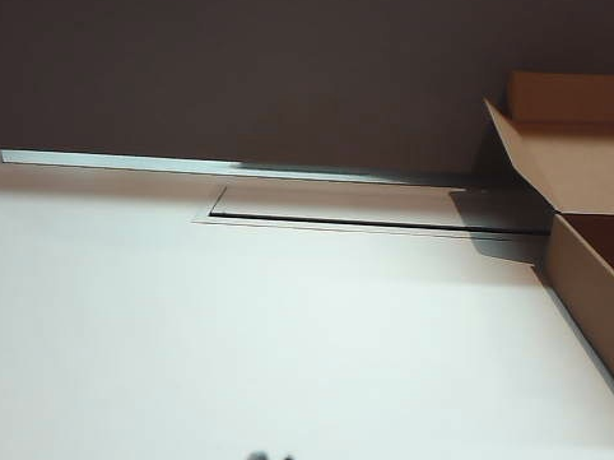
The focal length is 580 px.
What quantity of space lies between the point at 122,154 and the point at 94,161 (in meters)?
0.050

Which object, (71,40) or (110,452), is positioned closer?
(110,452)

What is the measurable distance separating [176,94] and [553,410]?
543mm

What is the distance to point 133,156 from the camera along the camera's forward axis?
0.750m

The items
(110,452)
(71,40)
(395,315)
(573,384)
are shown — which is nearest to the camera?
(110,452)

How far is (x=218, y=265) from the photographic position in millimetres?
532

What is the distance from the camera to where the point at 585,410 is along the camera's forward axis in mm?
355

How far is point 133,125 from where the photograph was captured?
0.730 m

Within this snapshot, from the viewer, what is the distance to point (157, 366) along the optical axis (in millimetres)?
397

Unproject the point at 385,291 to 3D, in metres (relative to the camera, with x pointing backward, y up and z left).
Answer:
(-0.491, -0.052, -0.067)

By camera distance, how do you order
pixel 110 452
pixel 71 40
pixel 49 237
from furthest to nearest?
1. pixel 71 40
2. pixel 49 237
3. pixel 110 452

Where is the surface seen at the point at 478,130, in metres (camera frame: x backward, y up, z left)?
(-0.688, 0.119, -0.205)

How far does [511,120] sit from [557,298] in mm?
248

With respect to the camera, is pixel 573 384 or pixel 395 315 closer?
pixel 573 384

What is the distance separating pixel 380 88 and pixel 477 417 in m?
0.431

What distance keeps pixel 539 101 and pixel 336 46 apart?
0.234 m

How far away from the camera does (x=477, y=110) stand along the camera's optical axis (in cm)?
67.7

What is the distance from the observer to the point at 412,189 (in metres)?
0.726

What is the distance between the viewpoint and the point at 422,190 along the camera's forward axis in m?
0.722

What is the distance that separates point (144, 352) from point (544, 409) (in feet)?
0.888

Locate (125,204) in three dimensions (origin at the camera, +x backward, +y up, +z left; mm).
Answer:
(-667, 29, 206)

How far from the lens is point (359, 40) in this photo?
0.655 meters

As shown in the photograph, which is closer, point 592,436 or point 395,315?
point 592,436
